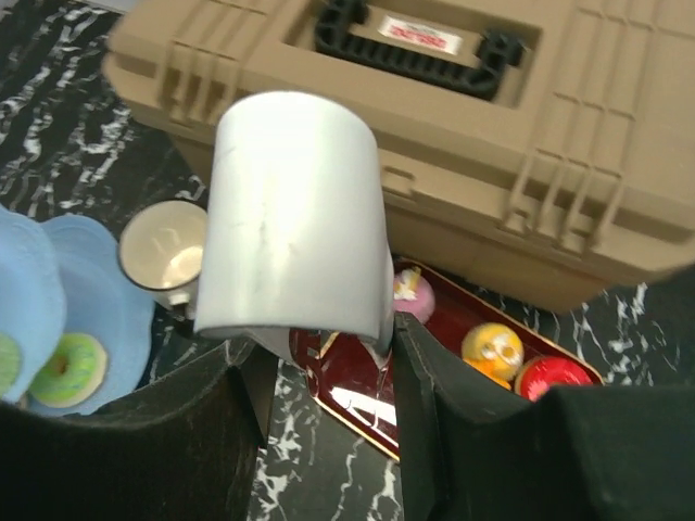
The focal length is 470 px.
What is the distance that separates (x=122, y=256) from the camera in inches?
15.89

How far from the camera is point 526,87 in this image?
30.5 centimetres

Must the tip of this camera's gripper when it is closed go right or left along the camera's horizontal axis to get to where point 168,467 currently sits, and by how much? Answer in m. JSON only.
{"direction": "left", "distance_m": 0.018}

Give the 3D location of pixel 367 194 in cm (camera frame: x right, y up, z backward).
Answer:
(0.5, 1.6, -11.5)

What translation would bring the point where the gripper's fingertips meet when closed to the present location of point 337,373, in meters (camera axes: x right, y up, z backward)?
(-0.006, -0.088, -0.297)

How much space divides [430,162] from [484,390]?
25.3 cm

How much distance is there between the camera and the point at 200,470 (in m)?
0.070

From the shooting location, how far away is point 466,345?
1.424ft

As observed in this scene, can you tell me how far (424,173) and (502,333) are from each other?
0.617 feet

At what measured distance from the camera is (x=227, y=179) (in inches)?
4.13

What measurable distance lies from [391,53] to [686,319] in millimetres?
392

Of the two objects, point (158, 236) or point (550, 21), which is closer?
point (550, 21)

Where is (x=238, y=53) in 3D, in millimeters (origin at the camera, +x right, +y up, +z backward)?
(-75, 142, -326)

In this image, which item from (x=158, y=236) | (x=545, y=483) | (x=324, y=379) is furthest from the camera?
(x=324, y=379)

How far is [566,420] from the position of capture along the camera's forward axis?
3.2cm

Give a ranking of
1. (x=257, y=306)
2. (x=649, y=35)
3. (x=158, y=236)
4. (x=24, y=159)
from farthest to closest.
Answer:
(x=24, y=159)
(x=158, y=236)
(x=649, y=35)
(x=257, y=306)

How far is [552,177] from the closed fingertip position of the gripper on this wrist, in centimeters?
19.8

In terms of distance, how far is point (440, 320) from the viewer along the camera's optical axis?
18.28 inches

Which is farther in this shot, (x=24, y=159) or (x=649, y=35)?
(x=24, y=159)

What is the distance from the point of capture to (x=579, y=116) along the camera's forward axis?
0.964 ft

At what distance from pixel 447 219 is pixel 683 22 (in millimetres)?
218

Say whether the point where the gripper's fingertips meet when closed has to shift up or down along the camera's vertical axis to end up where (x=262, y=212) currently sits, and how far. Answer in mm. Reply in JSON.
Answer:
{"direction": "up", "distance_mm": 29}

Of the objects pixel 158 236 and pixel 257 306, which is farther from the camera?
pixel 158 236

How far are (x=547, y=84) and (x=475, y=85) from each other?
0.156ft

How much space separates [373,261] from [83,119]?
0.607m

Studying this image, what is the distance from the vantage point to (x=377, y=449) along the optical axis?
42.2 cm

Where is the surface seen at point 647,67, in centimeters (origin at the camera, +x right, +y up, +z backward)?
(20.1, 12.9, -30.9)
